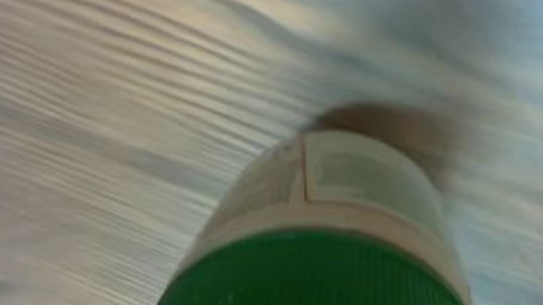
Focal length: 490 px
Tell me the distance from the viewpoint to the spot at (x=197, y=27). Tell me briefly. I'd estimate 7.4 in.
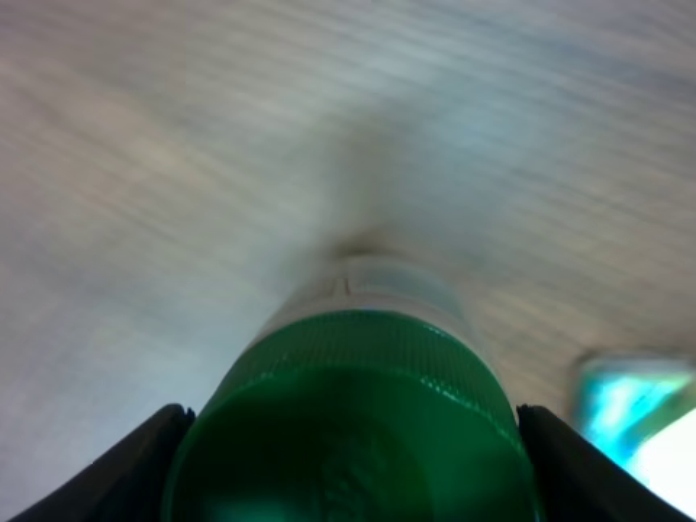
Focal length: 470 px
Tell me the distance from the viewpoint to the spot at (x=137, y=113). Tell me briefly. I'd estimate 7.8 in.
